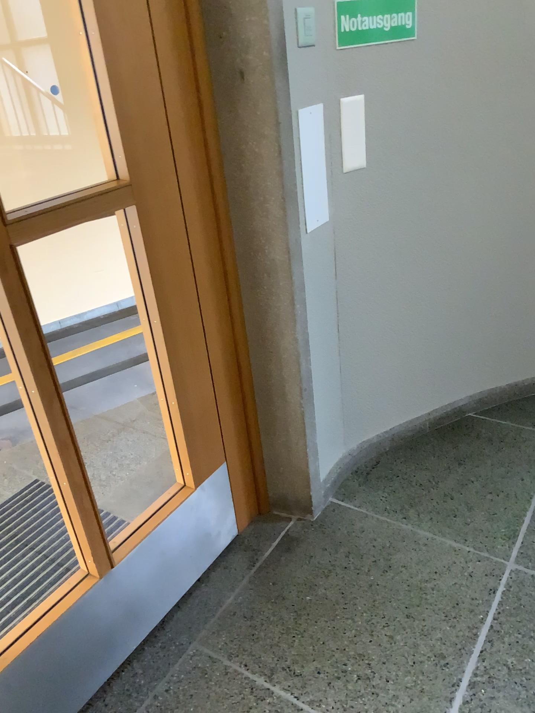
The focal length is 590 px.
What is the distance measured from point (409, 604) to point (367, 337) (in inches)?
34.6

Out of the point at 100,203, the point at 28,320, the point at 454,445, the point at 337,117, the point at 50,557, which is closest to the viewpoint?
the point at 28,320

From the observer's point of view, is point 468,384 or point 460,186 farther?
point 468,384

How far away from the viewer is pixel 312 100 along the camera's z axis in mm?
1629

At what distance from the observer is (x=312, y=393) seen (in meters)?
1.88

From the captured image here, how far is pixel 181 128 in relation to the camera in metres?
1.45

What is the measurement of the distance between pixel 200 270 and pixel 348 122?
0.64 metres

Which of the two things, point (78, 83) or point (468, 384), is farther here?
point (468, 384)

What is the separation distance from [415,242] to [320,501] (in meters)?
0.96

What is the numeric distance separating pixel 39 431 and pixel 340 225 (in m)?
1.08

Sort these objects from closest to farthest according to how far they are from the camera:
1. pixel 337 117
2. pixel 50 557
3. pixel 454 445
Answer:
1. pixel 337 117
2. pixel 50 557
3. pixel 454 445

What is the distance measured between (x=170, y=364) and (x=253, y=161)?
1.88ft

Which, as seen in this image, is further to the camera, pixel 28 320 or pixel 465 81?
pixel 465 81

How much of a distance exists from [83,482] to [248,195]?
84 cm

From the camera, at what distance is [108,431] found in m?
2.65

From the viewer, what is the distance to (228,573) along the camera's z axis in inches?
73.7

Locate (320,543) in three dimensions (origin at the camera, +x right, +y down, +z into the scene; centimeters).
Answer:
(18, 64, 194)

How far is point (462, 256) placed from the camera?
219 centimetres

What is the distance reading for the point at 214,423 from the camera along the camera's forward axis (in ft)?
5.95

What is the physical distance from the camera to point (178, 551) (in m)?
1.75

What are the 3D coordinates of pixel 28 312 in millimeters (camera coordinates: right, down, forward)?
(-491, -76, 1218)

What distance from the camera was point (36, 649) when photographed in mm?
1369

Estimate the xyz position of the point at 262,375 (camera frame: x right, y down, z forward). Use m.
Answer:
(-0.01, 0.08, 1.83)
